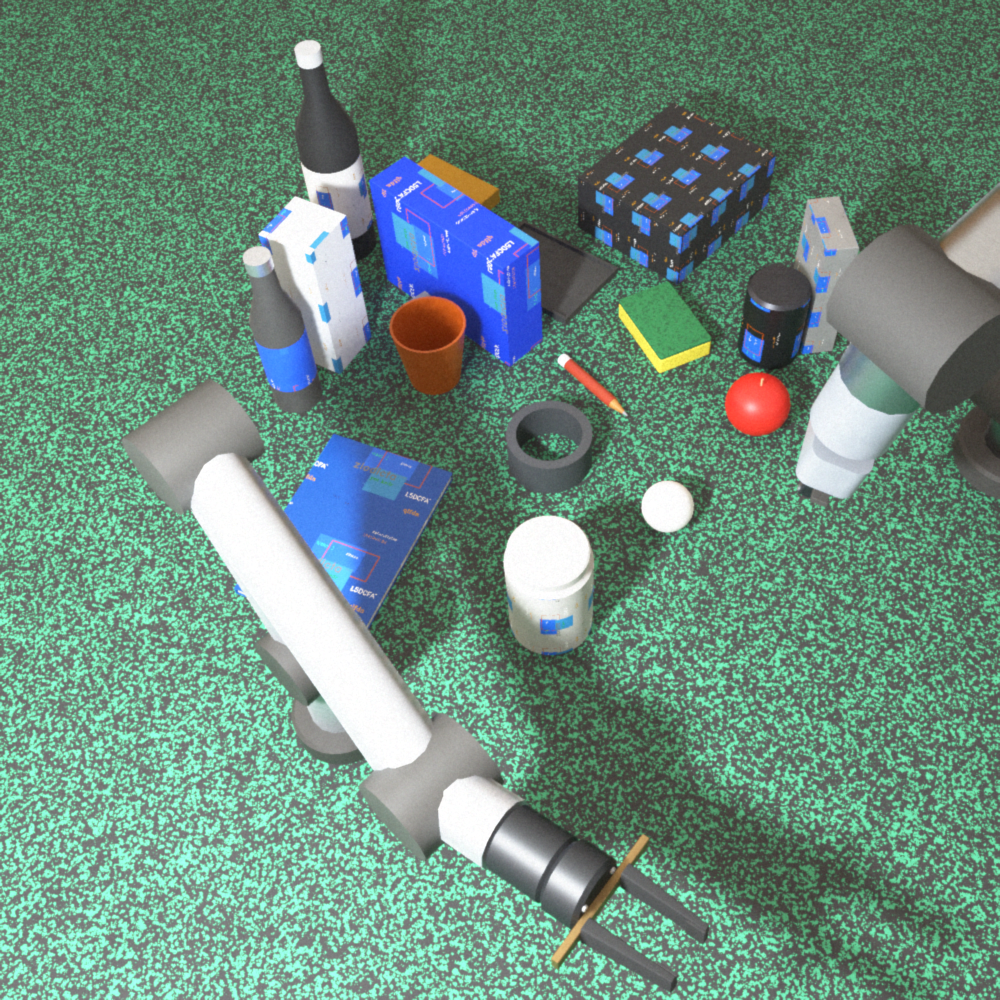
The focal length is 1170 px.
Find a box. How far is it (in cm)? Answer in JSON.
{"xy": [823, 265], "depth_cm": 132.4}
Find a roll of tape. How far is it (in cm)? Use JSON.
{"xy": [549, 423], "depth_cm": 138.2}
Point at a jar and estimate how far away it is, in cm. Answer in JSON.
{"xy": [549, 584], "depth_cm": 111.6}
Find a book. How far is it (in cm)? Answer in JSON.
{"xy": [365, 517], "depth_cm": 133.0}
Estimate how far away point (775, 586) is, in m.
1.263
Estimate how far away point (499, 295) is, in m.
1.367
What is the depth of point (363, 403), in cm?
144.0
